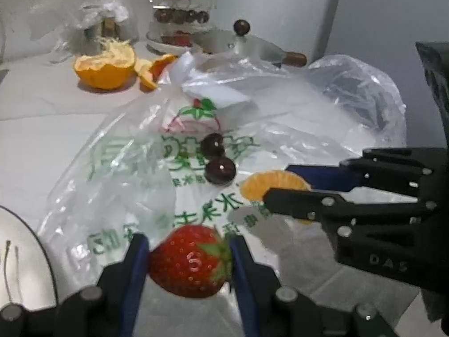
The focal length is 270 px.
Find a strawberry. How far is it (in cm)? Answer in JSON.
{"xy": [191, 260], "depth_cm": 9.9}
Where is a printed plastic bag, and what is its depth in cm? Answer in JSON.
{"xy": [144, 160], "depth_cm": 23.1}
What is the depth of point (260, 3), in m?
0.641
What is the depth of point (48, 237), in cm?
17.8
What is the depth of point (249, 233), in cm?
22.3
